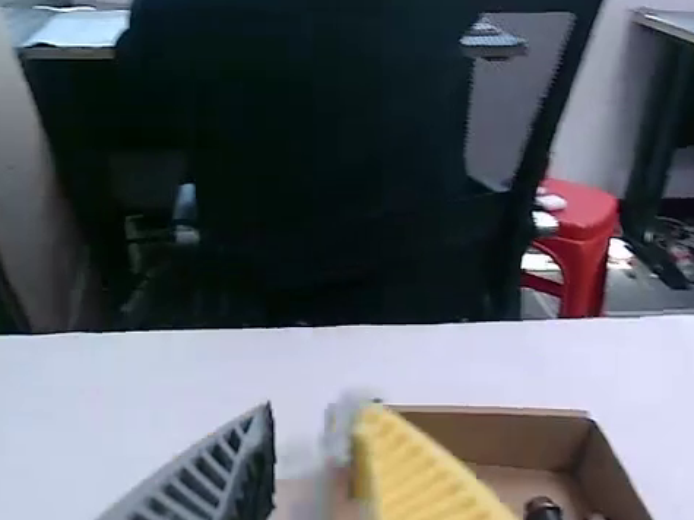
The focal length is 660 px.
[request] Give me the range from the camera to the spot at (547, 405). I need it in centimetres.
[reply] about 49.5 cm
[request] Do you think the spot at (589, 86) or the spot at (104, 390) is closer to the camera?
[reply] the spot at (104, 390)
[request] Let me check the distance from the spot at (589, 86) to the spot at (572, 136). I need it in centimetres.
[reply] about 15.9 cm
